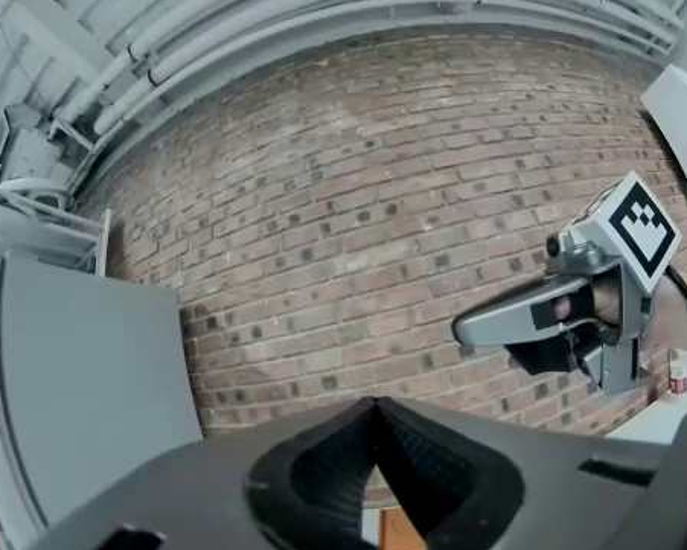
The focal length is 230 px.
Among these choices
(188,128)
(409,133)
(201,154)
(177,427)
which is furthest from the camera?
(188,128)

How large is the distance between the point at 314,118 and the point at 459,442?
0.94 meters

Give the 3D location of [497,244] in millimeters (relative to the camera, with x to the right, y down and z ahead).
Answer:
(413, -87, 540)

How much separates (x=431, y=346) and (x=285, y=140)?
2.669ft

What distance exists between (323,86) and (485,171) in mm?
692

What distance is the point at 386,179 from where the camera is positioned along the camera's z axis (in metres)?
0.64

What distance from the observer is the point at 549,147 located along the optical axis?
542 mm

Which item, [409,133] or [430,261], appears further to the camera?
[409,133]

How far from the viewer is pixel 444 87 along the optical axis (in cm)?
66.0

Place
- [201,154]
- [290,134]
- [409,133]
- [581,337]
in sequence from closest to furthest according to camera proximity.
[581,337] < [409,133] < [290,134] < [201,154]

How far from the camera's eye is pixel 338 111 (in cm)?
72.8

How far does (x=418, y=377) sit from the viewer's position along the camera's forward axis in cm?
53.1

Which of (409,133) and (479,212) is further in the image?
(409,133)

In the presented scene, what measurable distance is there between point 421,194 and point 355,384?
0.55 meters

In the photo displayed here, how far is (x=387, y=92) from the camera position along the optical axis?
703 millimetres

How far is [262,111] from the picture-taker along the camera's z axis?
2.672 ft

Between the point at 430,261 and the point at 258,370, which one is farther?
the point at 258,370

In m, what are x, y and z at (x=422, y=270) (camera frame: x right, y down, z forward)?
(0.205, -0.013, 0.575)

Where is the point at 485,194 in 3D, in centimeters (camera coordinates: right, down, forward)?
(40.0, -23.8, 56.9)

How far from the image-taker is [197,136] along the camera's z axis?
2.911 ft

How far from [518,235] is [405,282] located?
35.1cm

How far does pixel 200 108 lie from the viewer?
0.94 metres

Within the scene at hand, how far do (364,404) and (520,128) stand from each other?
937 millimetres
